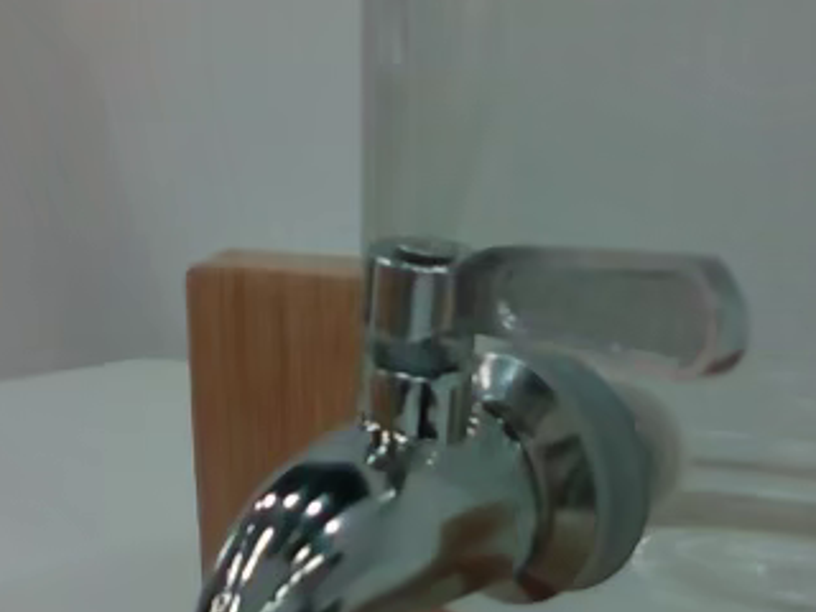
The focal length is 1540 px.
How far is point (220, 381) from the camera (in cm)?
27.9
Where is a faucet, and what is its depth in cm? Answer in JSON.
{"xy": [495, 467], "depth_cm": 19.3}
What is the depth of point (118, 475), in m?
0.59
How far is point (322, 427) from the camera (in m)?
0.28
